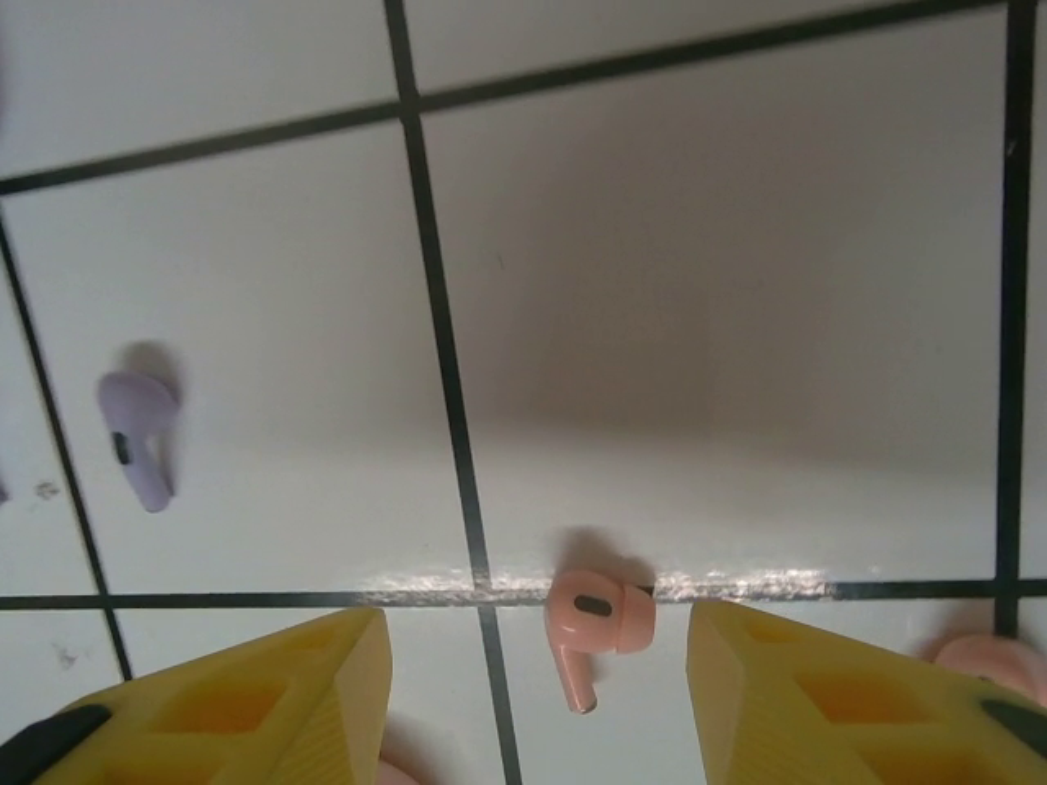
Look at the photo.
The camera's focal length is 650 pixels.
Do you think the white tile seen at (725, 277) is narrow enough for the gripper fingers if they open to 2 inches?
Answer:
nope
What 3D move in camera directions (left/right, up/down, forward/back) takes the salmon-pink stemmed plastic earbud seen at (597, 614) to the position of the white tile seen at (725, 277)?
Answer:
0.9 inches to the right / 2.5 inches up / 0.4 inches back
